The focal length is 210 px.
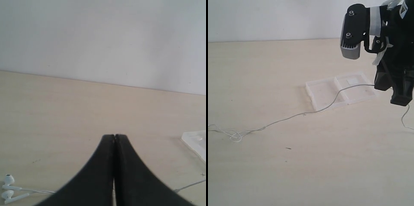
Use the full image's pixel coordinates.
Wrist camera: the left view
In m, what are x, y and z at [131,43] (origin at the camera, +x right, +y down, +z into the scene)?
(0.088, -0.188, 0.651)

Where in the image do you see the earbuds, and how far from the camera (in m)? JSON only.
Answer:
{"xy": [8, 191], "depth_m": 0.315}

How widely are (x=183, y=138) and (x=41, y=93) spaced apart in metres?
0.384

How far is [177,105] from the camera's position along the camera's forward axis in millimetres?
668

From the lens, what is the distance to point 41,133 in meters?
0.439

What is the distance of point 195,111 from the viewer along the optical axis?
0.653 meters

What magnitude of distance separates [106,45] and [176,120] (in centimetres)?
30.3

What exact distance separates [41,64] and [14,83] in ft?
0.338

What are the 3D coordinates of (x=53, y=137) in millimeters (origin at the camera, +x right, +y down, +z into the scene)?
(-98, 69, 433)

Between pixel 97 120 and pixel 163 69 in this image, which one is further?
pixel 163 69

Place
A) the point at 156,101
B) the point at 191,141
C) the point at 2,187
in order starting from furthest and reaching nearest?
the point at 156,101, the point at 191,141, the point at 2,187

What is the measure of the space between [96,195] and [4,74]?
0.643 meters

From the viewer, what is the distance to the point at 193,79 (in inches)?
29.80

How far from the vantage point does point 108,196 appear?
0.214 ft

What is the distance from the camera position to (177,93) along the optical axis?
0.757m

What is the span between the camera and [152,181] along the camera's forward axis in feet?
0.241

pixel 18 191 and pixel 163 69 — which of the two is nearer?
pixel 18 191

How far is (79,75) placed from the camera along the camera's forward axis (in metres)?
0.690
